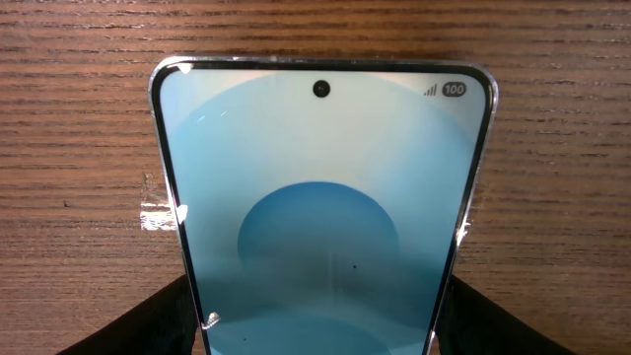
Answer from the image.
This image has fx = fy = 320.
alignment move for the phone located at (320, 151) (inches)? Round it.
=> It needs 0 inches to the right and 2 inches up.
